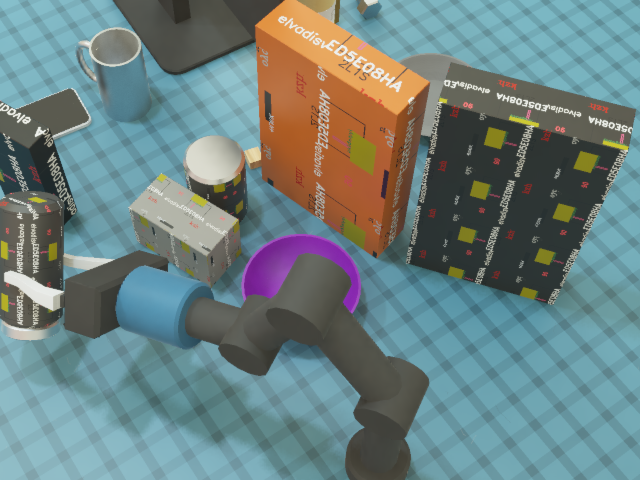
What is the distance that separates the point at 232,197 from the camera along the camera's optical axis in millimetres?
1184

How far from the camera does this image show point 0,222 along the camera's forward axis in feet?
3.365

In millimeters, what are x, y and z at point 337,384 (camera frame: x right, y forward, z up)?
(20, 1134, -168)

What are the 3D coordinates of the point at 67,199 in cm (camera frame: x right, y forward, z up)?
(-31.5, 121.5, 5.1)

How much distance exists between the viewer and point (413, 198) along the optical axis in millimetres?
1274

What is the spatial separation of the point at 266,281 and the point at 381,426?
0.332m

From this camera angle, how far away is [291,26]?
40.97 inches

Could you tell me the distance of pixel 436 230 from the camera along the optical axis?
1.140 meters

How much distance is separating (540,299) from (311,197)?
310 mm

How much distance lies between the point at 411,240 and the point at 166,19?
1.714 ft

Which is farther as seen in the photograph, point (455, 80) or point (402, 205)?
point (402, 205)

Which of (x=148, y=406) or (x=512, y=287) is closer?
(x=148, y=406)

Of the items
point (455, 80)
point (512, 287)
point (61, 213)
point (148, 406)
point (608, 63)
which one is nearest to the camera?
point (455, 80)

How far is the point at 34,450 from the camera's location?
1.084 meters

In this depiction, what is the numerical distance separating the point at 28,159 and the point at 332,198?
0.360m

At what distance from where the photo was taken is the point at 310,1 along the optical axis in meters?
1.269

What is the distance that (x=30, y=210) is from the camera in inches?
39.87

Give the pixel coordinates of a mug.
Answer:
(118,80)
